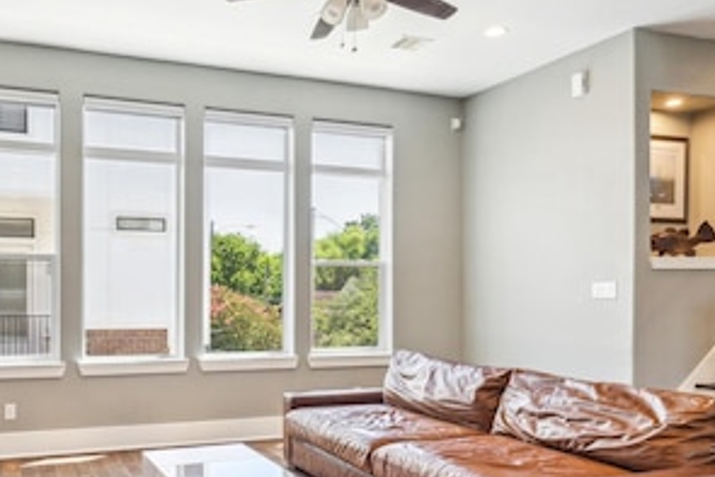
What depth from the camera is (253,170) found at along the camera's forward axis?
5746 millimetres

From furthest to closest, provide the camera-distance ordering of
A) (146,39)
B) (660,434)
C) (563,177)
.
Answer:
(563,177)
(146,39)
(660,434)

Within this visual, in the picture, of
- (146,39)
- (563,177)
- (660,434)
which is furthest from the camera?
(563,177)

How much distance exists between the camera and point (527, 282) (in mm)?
6123

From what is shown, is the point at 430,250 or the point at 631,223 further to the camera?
the point at 430,250

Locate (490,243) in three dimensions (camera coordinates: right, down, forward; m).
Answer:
(1.16, 0.08, 6.51)

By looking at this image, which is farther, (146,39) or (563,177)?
(563,177)

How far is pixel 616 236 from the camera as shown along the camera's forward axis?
5372 millimetres

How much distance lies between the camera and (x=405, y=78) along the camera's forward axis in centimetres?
623

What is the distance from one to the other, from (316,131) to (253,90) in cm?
71

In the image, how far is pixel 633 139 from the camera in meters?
5.32

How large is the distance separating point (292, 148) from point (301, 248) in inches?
34.7

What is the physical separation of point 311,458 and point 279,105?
3135 millimetres

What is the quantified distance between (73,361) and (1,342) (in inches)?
22.1

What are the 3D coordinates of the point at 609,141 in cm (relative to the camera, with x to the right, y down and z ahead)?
(179, -68, 548)

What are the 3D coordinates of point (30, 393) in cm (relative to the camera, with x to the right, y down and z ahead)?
(-248, 117, 453)

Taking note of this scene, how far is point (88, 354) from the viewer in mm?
4828

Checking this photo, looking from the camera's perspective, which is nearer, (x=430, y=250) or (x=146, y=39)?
(x=146, y=39)

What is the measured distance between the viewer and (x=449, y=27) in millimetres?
5117

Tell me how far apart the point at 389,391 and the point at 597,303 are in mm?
1881

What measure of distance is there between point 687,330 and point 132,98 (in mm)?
4601

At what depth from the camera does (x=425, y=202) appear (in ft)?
21.8

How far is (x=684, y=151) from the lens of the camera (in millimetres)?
6173
